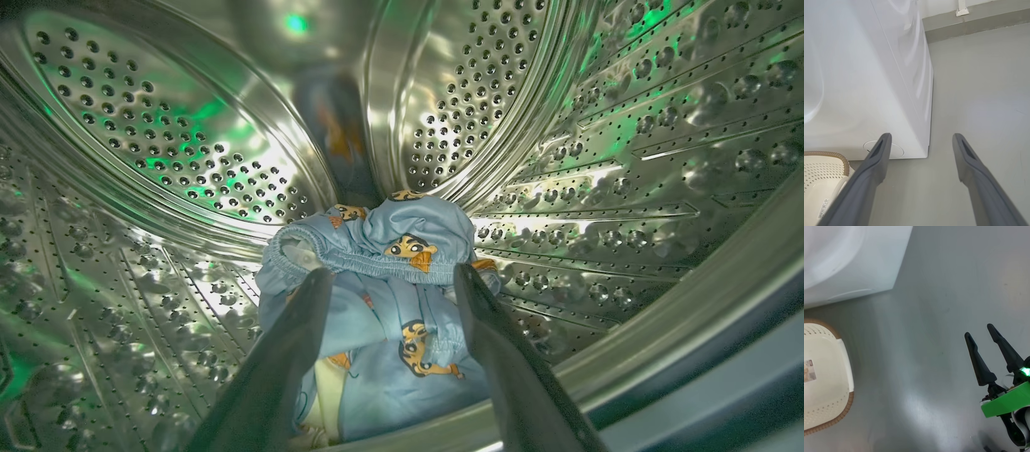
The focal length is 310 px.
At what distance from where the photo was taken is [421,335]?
0.171 metres

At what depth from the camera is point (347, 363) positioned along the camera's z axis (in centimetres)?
17.2
